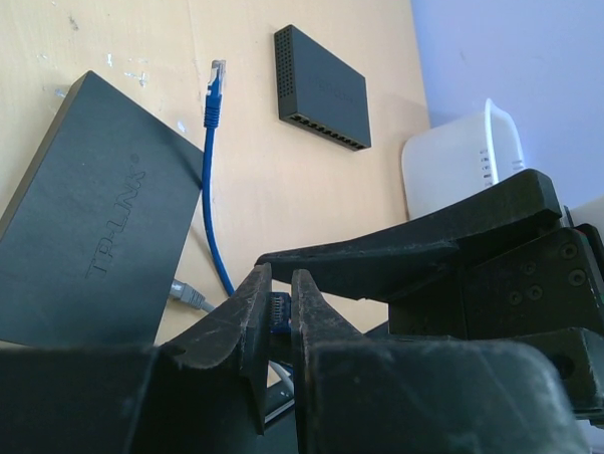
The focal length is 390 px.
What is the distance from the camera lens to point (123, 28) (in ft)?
0.920

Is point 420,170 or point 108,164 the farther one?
point 420,170

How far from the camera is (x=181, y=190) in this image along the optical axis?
0.899ft

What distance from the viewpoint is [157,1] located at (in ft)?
1.004

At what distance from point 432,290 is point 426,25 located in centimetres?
79.9

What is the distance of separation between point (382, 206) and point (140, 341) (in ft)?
1.356

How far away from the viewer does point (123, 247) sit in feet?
0.770

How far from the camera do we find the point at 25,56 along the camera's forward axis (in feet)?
0.747

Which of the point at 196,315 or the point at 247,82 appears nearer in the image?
the point at 196,315

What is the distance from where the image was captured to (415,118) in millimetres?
731

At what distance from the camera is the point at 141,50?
0.952ft

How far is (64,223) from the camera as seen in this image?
0.690 feet

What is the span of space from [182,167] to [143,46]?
0.327 ft

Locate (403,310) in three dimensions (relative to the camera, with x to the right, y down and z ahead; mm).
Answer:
(50, 42, 194)

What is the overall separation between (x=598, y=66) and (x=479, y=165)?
12.84 inches

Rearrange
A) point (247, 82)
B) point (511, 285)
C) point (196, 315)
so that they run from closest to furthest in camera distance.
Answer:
point (511, 285) → point (196, 315) → point (247, 82)

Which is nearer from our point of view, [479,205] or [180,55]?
[479,205]

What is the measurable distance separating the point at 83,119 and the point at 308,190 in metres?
0.250

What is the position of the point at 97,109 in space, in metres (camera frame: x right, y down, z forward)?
(-0.122, -0.070, 0.233)

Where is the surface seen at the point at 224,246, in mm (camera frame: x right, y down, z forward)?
(-66, 17, 330)

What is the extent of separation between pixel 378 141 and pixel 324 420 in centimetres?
59.1

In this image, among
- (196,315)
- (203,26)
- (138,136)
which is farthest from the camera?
(203,26)

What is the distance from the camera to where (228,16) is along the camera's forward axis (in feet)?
1.207
